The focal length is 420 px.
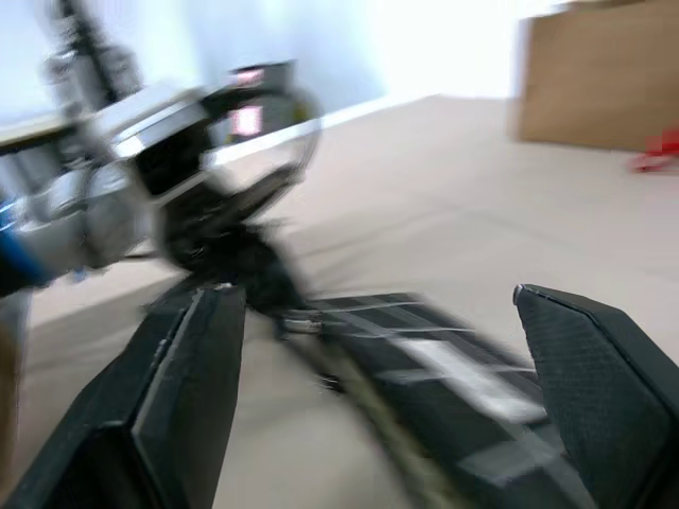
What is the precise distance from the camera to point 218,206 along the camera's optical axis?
0.231 meters

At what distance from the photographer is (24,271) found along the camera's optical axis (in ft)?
0.931

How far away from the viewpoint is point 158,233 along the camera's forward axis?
22.7 centimetres

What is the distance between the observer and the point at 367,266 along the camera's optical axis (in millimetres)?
350

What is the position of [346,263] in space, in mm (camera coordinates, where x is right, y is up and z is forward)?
(11, -8, 360)

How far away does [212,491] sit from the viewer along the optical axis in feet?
0.232

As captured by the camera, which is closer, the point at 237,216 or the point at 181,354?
the point at 181,354

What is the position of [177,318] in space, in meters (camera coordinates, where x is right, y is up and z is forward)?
(-0.027, -0.011, 0.073)

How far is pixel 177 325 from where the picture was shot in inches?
2.80

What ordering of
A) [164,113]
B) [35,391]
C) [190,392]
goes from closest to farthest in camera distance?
[190,392] → [164,113] → [35,391]

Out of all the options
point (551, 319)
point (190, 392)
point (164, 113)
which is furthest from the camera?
point (164, 113)

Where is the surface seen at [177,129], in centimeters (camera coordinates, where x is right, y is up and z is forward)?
(-7.3, 5.8, 19.6)

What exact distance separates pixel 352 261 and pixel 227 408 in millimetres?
285

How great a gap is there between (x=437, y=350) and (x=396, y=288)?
4.37 inches

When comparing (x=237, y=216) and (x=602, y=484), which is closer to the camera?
(x=602, y=484)

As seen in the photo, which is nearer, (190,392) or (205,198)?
(190,392)

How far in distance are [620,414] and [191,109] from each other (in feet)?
0.646

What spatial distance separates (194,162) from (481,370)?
17.2 cm

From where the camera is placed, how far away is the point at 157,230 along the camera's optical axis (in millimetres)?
226

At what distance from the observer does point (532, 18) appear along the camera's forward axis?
52.4 cm

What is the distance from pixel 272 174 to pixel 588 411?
207mm

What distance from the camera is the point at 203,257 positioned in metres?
0.236

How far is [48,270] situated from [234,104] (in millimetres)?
185
